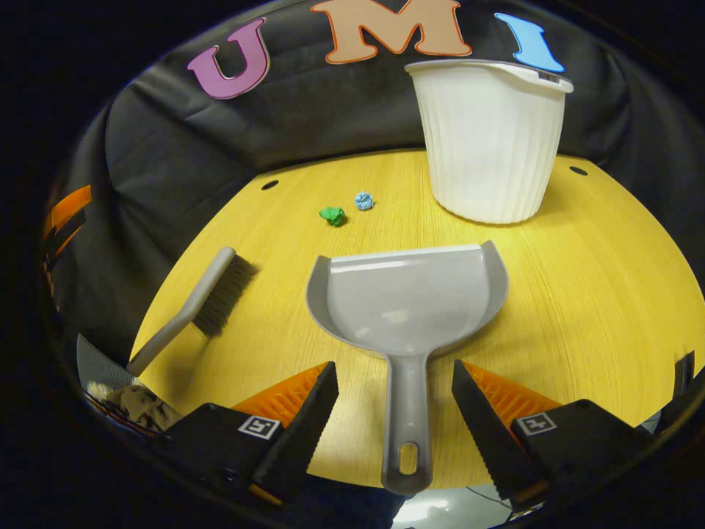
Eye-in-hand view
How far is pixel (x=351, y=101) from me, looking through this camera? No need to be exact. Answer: approximately 43 cm
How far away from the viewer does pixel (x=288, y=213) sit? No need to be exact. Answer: approximately 44 cm
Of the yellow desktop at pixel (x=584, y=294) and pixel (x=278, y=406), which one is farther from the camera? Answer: the yellow desktop at pixel (x=584, y=294)
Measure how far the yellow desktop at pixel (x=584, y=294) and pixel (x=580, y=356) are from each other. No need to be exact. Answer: approximately 9 cm
